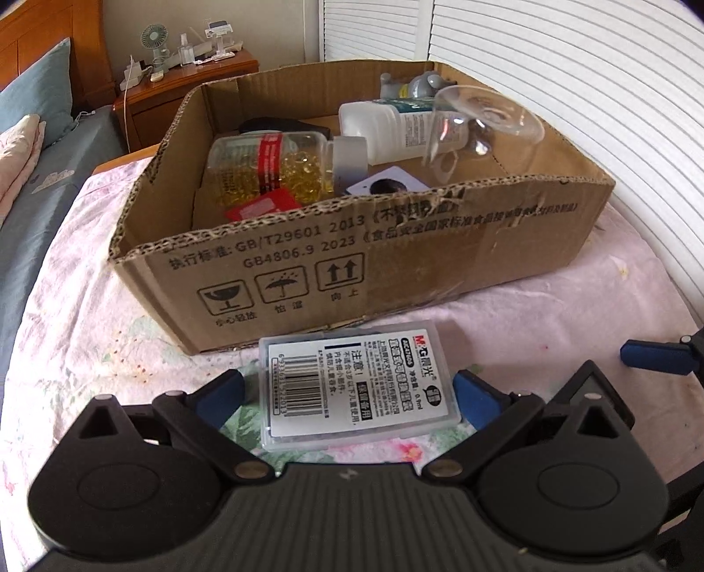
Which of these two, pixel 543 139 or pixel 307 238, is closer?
pixel 307 238

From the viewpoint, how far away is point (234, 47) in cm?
88.4

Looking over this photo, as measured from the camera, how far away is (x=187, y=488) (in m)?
0.051

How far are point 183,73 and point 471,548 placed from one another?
3.831 feet

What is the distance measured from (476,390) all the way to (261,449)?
0.312ft

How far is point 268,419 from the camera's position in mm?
133

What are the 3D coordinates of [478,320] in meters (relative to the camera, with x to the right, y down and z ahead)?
(0.072, 0.013, 0.172)

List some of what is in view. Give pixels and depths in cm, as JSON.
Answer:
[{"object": "bed", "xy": [88, 308], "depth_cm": 17.6}]

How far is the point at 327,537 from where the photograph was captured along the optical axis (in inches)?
1.66

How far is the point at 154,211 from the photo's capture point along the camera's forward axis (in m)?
0.138

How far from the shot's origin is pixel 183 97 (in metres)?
0.767

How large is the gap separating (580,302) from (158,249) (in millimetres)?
236

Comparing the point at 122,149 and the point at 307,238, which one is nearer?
the point at 307,238

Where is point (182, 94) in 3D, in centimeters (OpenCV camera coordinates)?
(-50.4, -60.8, 75.9)

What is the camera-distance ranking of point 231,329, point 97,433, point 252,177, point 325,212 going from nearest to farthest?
point 97,433 < point 325,212 < point 231,329 < point 252,177

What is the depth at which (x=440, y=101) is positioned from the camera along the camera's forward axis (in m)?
0.119

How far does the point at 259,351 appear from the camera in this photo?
0.500ft

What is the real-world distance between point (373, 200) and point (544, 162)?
162 mm
